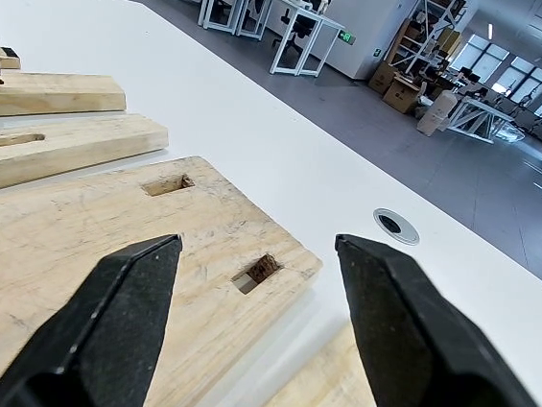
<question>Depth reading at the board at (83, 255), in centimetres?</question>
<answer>About 14.1 cm from the camera.</answer>
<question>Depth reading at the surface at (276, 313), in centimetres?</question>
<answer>About 16.1 cm from the camera.</answer>
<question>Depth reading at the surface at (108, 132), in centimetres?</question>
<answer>About 23.2 cm from the camera.</answer>
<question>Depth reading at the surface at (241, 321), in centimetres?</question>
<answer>About 14.5 cm from the camera.</answer>
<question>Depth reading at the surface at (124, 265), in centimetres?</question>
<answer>About 6.7 cm from the camera.</answer>
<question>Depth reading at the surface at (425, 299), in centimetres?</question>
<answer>About 6.0 cm from the camera.</answer>
